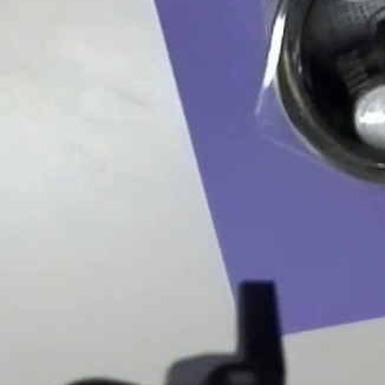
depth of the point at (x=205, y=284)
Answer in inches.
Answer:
About 15.4 in.
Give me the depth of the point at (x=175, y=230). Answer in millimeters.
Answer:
About 379 mm.
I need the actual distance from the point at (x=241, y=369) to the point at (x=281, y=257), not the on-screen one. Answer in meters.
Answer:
About 0.258 m.
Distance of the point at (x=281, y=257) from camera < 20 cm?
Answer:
No.
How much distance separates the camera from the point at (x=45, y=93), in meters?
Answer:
About 0.354 m.
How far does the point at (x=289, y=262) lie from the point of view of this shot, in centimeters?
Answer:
About 38.3 cm.
